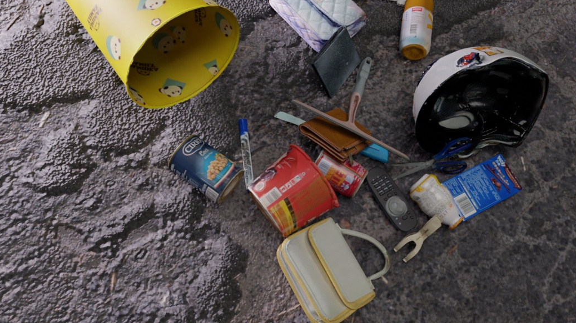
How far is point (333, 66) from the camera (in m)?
1.027
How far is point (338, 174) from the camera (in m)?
0.911
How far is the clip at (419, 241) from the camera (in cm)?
91.8
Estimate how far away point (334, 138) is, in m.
0.939
